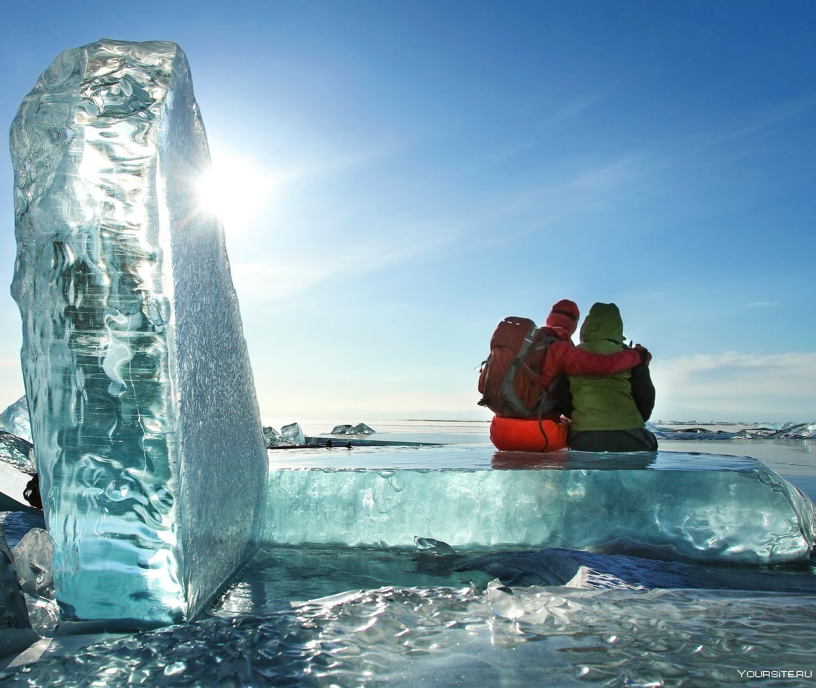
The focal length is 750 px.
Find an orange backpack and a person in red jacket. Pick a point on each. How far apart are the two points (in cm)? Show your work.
Orange backpack: at (516, 370), depth ~ 394.3 cm
Person in red jacket: at (549, 378), depth ~ 399.8 cm
Gap across the image ~ 19.4 cm
Depth gap = 399.8 - 394.3 = 5.5 cm
Total distance = sqrt(gap across the image**2 + depth gap**2) = sqrt(19.4**2 + 5.5**2) = 20.2 cm
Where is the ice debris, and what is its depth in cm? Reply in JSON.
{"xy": [35, 563], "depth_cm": 223.8}
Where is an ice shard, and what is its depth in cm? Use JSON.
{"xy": [133, 338], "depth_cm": 192.5}
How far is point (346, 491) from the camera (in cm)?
280.4
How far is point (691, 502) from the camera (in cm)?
267.4
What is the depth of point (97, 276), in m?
1.922
